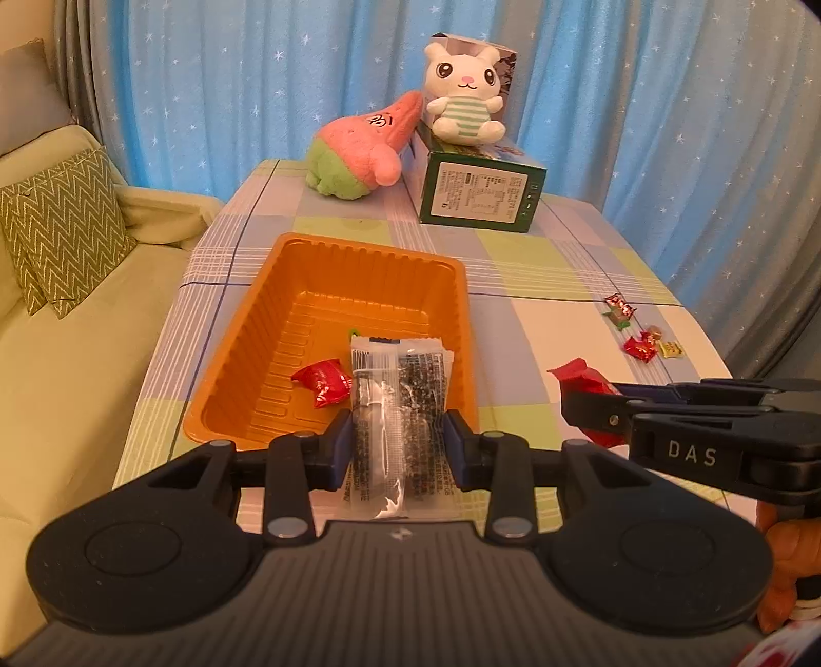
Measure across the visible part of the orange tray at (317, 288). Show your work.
True size: about 22.4 cm
Edge pixels: (219, 345), (469, 324)
Size in the image = sqrt((469 - 219)^2 + (345 - 324)^2) = 251 px
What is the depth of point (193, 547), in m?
0.049
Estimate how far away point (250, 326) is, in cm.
32.7
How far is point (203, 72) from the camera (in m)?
0.813
